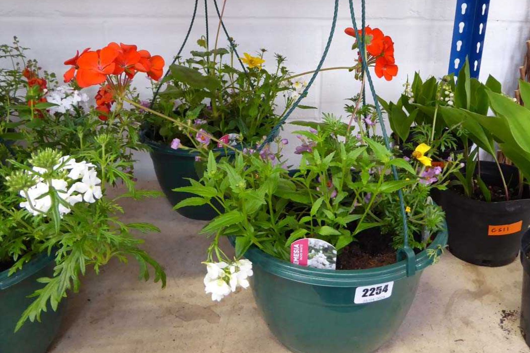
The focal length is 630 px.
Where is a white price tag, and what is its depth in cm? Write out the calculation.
Position in the image: (373, 292)
Edges: (355, 297), (393, 284)
Span in pixels = sqrt((393 - 355)**2 + (297 - 284)**2) = 40 px
Actual span ~ 5.1 cm
Distance from the camera = focal length * actual span / span in pixels = 630 * 5.1 / 40 = 80.3 cm
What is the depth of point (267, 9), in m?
1.331
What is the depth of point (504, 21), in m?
1.365
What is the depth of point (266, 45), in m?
1.361
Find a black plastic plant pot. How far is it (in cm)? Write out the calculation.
Position in the image: (487, 221)
Edges: (463, 260), (517, 169)
Span in pixels = sqrt((517 - 463)**2 + (260 - 169)**2) = 106 px
Actual span ~ 18.3 cm
Distance from the camera = focal length * actual span / span in pixels = 630 * 18.3 / 106 = 108.8 cm
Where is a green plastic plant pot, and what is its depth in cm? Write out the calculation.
Position in the image: (333, 305)
Edges: (258, 307), (413, 300)
Span in pixels = sqrt((413 - 258)**2 + (307 - 300)**2) = 155 px
Actual span ~ 20.0 cm
Distance from the camera = focal length * actual span / span in pixels = 630 * 20.0 / 155 = 81.3 cm
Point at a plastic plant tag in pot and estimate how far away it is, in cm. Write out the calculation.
Position in the image: (313, 254)
Edges: (290, 249), (335, 257)
Span in pixels = sqrt((335 - 290)**2 + (257 - 249)**2) = 46 px
Actual span ~ 5.8 cm
Distance from the camera = focal length * actual span / span in pixels = 630 * 5.8 / 46 = 79.4 cm
